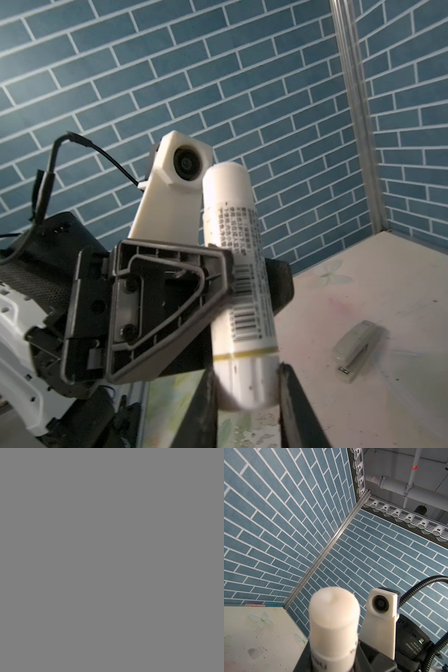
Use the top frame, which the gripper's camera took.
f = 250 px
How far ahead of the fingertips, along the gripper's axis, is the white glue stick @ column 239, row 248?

It's 0.026 meters.

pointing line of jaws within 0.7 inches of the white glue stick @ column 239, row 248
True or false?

false

